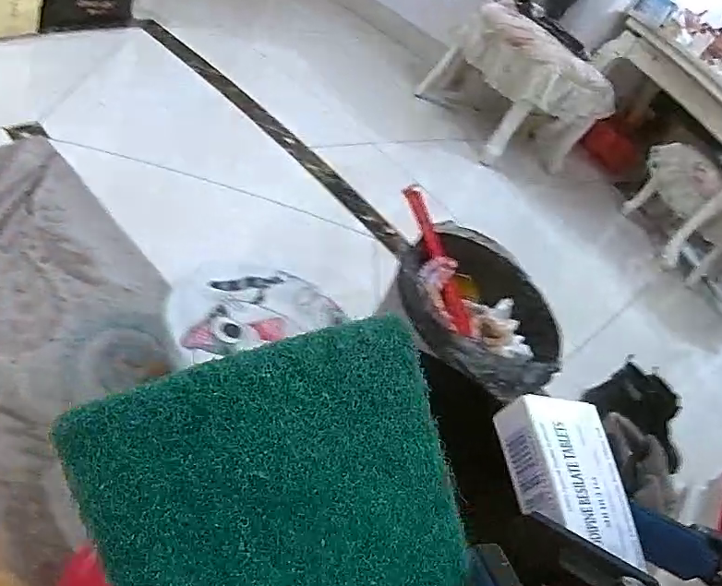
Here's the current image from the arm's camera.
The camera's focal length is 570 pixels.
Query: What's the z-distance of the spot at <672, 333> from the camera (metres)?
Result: about 1.77 m
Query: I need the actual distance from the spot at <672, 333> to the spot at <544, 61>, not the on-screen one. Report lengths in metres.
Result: about 1.00 m
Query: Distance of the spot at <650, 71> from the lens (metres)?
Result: about 2.03 m
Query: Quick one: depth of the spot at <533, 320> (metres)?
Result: about 0.79 m
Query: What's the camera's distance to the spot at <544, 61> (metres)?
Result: about 1.65 m
